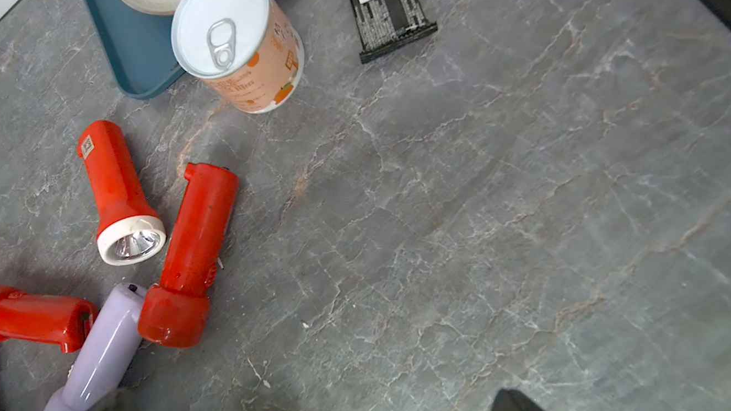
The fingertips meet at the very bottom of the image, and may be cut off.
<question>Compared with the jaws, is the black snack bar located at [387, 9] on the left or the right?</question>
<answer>right</answer>
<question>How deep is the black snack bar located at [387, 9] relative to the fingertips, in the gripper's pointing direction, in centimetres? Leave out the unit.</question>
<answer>22.2</answer>
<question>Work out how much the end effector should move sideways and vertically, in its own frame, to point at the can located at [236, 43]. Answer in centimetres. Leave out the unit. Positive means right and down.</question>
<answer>-5.3, -6.5</answer>
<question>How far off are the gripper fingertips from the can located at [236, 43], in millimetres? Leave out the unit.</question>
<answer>211</answer>
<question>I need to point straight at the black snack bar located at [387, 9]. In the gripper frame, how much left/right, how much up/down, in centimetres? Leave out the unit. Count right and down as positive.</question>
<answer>4.7, -8.4</answer>
